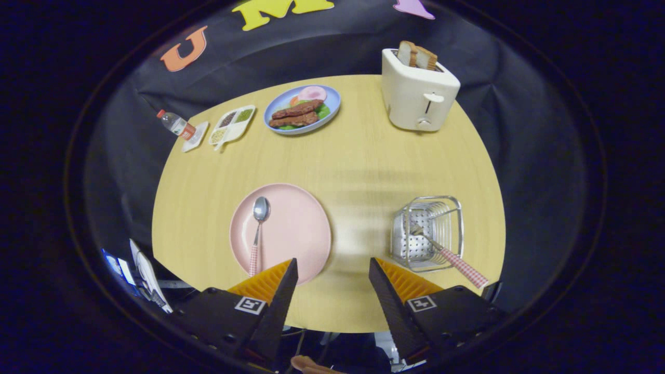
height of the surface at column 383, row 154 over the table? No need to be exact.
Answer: 0 centimeters
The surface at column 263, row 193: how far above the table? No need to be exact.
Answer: 2 centimeters
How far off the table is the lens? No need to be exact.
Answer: 29 centimeters
